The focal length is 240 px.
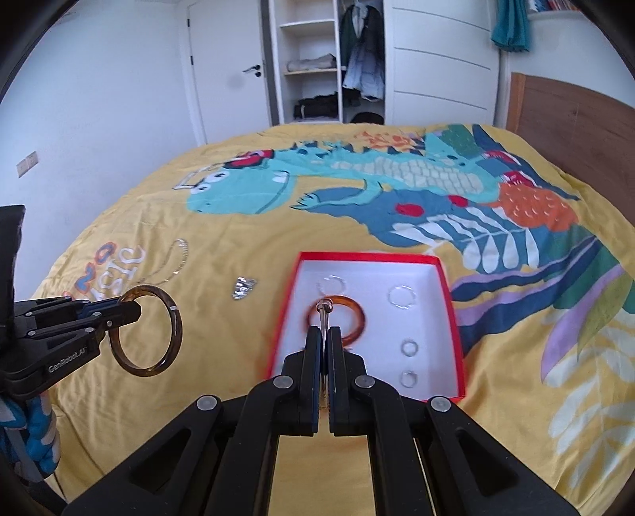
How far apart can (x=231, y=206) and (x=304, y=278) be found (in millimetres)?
307

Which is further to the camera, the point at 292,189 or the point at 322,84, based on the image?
the point at 322,84

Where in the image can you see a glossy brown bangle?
(146, 330)

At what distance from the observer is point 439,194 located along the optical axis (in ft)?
1.695

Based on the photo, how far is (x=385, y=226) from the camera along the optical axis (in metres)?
0.439

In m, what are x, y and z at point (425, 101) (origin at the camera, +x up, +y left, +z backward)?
(1.025, -0.619, -1.126)

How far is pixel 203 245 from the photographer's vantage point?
1.452 ft

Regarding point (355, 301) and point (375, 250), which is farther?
point (375, 250)

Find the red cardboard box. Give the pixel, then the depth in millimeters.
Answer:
(453, 317), 261 millimeters

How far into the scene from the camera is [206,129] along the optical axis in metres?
1.959

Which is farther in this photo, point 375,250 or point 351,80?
point 351,80

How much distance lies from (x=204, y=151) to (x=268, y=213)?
861 mm

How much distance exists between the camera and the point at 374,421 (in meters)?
0.060

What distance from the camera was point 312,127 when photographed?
102.8 centimetres

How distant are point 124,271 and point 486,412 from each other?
0.666 m

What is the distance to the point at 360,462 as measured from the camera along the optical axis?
7.14 inches

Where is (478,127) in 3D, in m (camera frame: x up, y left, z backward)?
(0.597, -0.645, -0.736)

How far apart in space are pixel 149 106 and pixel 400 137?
6.610ft

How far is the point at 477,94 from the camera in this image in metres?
0.995
